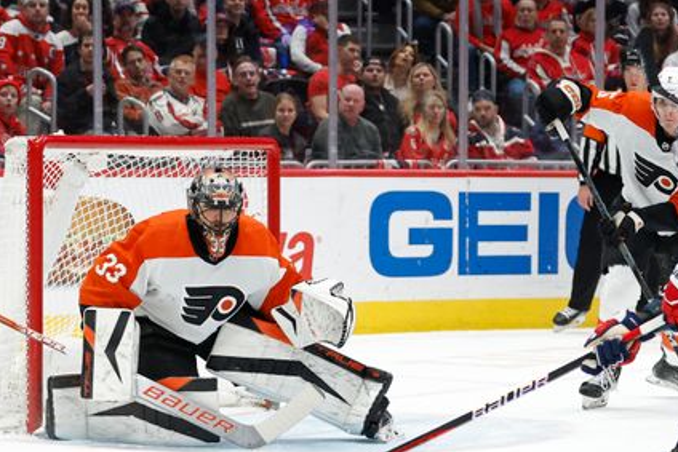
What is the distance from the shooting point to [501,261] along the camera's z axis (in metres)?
18.7

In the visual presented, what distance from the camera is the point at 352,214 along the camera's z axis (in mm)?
17689

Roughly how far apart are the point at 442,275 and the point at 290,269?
7.08 m

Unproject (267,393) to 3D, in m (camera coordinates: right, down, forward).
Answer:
(-0.20, 0.48, 10.88)

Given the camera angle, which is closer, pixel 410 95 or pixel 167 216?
pixel 167 216

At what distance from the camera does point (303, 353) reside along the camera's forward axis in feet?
35.5

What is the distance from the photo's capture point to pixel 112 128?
55.1ft

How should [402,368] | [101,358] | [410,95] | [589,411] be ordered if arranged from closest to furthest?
[101,358], [589,411], [402,368], [410,95]

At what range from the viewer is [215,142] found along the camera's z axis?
12553 millimetres

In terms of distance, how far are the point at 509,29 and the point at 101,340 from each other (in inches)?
358

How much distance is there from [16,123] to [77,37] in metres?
0.72

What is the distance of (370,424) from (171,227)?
81 cm

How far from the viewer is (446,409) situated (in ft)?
41.7

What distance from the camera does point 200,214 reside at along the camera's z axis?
1061 centimetres

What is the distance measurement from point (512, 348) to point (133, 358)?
257 inches

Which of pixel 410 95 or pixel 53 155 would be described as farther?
pixel 410 95

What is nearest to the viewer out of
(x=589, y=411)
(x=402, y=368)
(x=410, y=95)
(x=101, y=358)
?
(x=101, y=358)

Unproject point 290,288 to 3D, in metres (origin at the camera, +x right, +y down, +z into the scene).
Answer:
(-0.14, 0.18, 11.14)

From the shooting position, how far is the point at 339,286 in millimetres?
11156

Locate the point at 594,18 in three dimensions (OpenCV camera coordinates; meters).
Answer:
(1.32, -1.08, 19.61)

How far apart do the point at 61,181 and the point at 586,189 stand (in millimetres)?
4441

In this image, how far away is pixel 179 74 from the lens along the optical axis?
1726 centimetres

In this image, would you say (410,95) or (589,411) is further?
(410,95)
